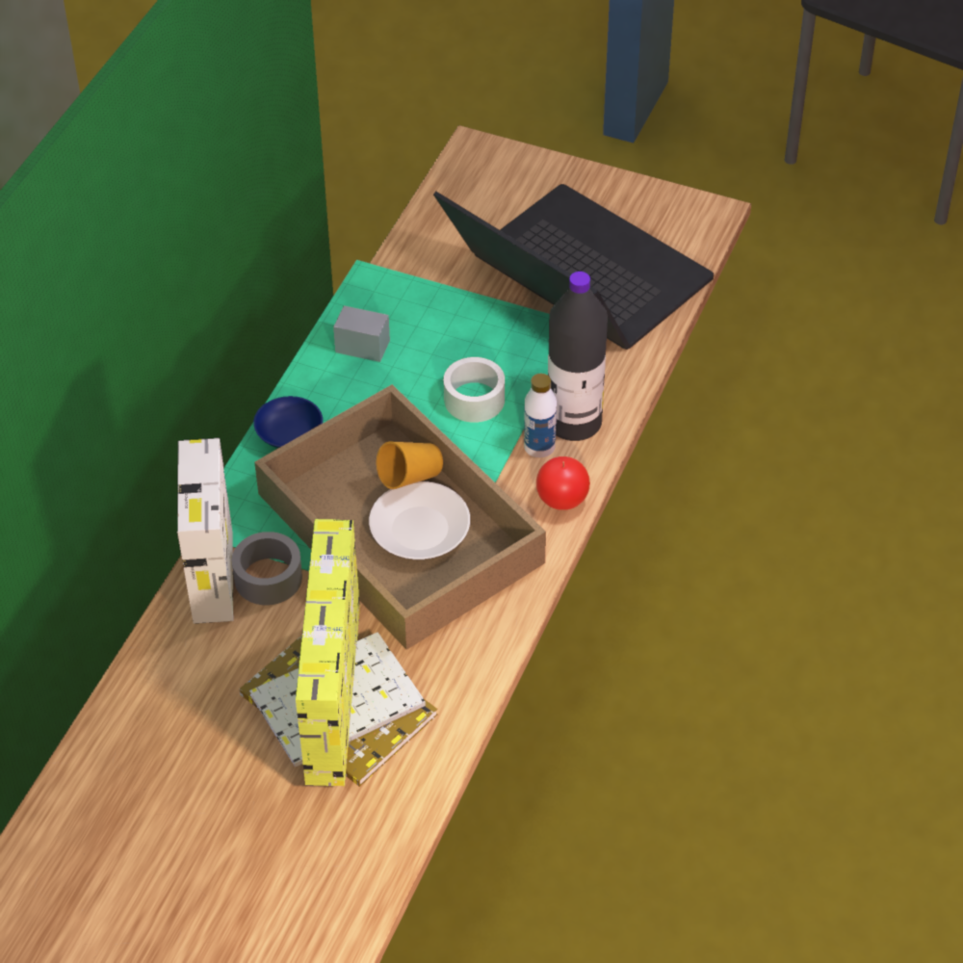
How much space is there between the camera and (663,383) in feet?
11.780

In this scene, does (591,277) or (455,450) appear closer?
(455,450)

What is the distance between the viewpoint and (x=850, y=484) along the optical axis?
14.765 feet

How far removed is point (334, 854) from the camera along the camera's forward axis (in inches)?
118.54

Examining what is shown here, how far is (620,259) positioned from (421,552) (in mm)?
713

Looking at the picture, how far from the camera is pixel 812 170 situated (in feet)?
16.813

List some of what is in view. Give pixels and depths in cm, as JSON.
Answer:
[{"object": "box", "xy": [328, 653], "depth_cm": 294.9}, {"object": "bowl", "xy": [286, 420], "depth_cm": 352.4}]

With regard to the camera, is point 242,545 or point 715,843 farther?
point 715,843

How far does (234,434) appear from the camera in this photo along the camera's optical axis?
13.793 ft

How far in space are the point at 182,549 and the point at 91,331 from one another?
533 millimetres

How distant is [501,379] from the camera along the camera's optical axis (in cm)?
351.9

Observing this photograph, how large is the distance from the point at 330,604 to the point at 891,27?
7.641 ft

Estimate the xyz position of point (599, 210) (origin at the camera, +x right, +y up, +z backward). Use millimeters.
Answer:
(203, 467, -3832)

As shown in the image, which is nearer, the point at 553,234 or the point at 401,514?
the point at 401,514

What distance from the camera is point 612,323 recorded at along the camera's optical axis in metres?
3.533

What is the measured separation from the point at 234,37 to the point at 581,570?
1284mm

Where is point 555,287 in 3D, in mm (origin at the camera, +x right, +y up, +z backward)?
(118, 312, -3579)

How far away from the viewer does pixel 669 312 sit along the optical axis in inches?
144.58
